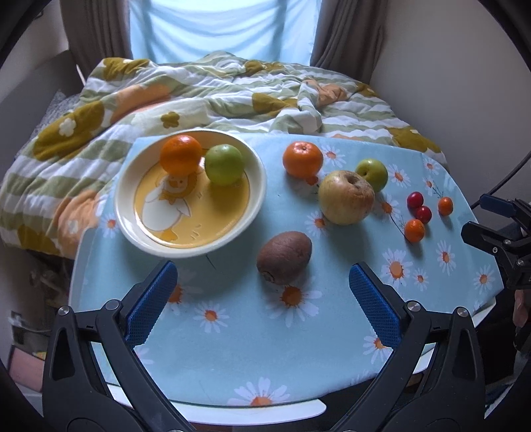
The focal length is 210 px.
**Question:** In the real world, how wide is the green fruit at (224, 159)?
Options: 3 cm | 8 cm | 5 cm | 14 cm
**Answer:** 5 cm

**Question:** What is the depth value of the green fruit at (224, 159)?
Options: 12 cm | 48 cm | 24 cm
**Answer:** 24 cm

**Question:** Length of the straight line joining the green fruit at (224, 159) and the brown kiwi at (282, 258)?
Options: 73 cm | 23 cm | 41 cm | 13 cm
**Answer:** 13 cm

